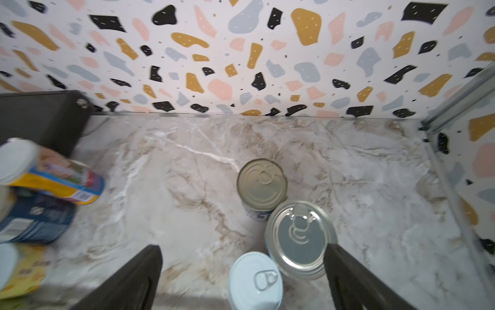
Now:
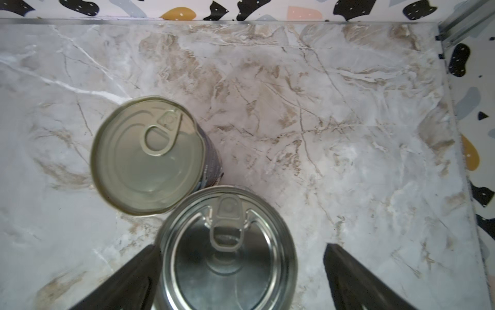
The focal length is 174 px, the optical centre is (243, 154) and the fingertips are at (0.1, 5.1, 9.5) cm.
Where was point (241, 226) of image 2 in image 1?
[308, 220]
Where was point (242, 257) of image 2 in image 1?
[309, 235]
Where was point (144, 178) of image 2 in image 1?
[259, 194]
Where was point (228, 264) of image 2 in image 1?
[302, 238]
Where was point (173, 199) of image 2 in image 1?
[272, 205]
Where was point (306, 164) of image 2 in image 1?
[336, 205]
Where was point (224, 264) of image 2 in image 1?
[301, 238]
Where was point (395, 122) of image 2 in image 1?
[397, 182]
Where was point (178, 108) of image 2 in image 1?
[274, 164]
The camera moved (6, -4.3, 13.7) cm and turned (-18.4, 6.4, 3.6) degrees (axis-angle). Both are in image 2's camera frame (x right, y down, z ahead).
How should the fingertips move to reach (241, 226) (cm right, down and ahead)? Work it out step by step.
Same point in image 1: (308, 220)
Lens distortion: small
Without the rotation = (308, 220) rotated by (18.4, -6.4, -3.6) degrees = (285, 157)
Parallax in y = 157 − 226 = -69 px
Pixels from centre = 157 − 154 = 3 px
Depth = (focal length × move down − pixels from centre × move ahead) ÷ parallax = (174 × (-4.3) − 3 × 13.7) ÷ (-69) = (-748.2 − 41.1) ÷ (-69) = -789.3 ÷ (-69) = 11.4 cm
Right of the camera ≈ -0.2 cm
Down from the camera ≈ 4.4 cm
From the fingertips = (right, down, depth) − fingertips = (-0.2, 4.4, 11.4) − (0.1, 5.1, 9.5) = (-0.3, -0.7, 1.9) cm
Between the fingers? no
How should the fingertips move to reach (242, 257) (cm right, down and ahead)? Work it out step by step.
Same point in image 1: (309, 235)
Lens distortion: small
Without the rotation = (309, 235) rotated by (18.4, -6.4, -3.6) degrees = (286, 169)
Parallax in y = 169 − 257 = -88 px
Pixels from centre = 169 − 154 = 15 px
Depth = (focal length × move down − pixels from centre × move ahead) ÷ parallax = (174 × (-4.3) − 15 × 13.7) ÷ (-88) = (-748.2 − 205.5) ÷ (-88) = -953.7 ÷ (-88) = 10.8 cm
Right of the camera ≈ -0.1 cm
Down from the camera ≈ 6.0 cm
From the fingertips = (right, down, depth) − fingertips = (-0.1, 6.0, 10.8) − (0.1, 5.1, 9.5) = (-0.2, 0.9, 1.3) cm
Between the fingers? maybe
